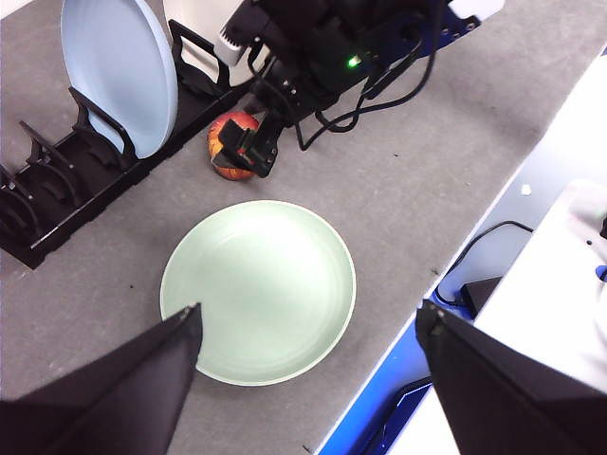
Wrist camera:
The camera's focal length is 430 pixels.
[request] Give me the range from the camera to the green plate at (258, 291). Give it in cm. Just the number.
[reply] 46.5
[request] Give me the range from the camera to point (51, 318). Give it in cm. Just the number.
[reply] 45.7
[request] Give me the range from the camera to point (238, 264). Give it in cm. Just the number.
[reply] 48.0
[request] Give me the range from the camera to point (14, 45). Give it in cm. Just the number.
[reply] 67.0
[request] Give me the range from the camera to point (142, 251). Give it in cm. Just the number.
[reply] 49.2
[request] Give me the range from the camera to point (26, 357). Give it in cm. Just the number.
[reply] 43.8
